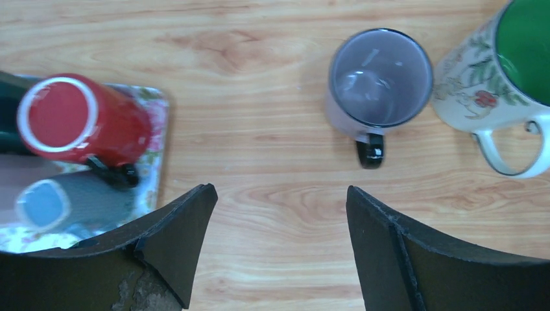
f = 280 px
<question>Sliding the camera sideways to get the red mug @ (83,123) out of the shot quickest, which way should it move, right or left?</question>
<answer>right</answer>
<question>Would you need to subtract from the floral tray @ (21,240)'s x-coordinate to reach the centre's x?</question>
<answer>no</answer>
